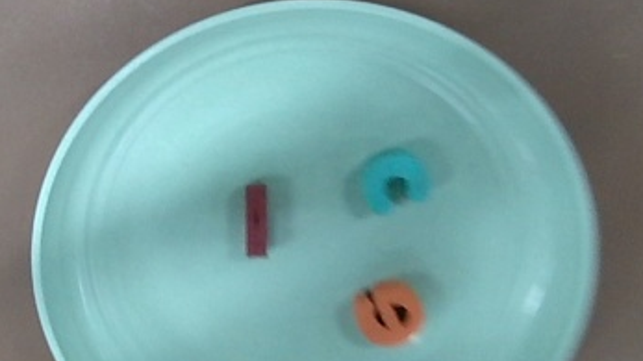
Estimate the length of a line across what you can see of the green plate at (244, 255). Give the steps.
Real size ≈ 19.5 cm
Edge pixels: (32, 255), (597, 255)
Size in pixels = 597 - 32 = 565 px
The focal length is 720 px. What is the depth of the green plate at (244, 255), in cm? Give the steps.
Depth = focal length × real size / size in pixels = 720 × 19.5 / 565 = 24.8 cm
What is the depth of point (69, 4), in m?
0.251
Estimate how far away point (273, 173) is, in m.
0.259
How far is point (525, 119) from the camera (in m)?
0.237
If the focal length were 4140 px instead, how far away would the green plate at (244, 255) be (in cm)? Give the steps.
Depth = focal length × real size / size in pixels = 4140 × 19.5 / 565 = 142.9 cm
